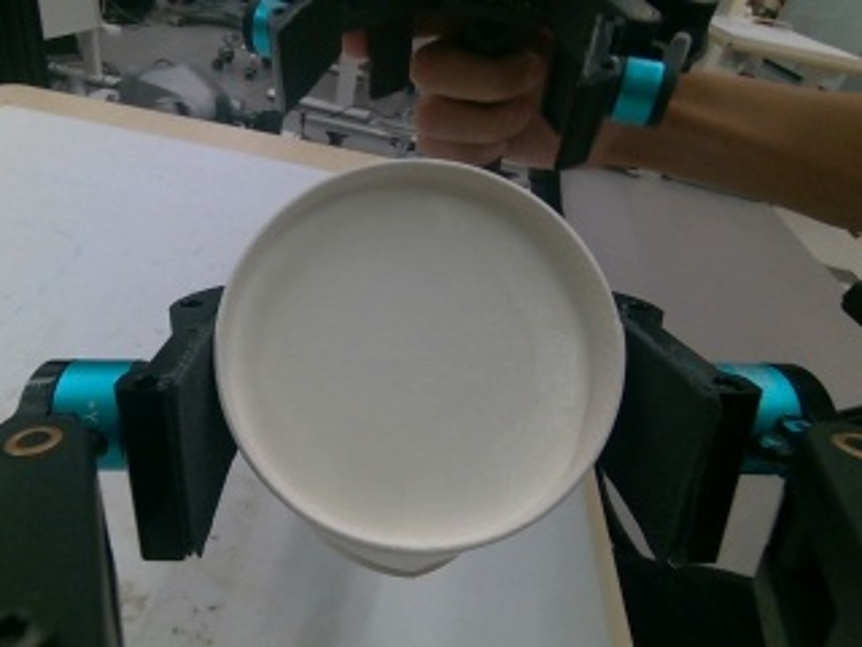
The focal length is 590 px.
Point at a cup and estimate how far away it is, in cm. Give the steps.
Pixel: (418, 365)
Edges: (280, 496), (556, 219)
Apparent size = √((556 − 280)² + (496 − 219)²) = 391 px
True size ≈ 5.3 cm
Distance = focal length × true size / apparent size = 590 × 5.3 / 391 = 8.0 cm
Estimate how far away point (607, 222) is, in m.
2.12
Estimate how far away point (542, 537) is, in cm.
24.7
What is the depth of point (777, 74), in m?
3.16
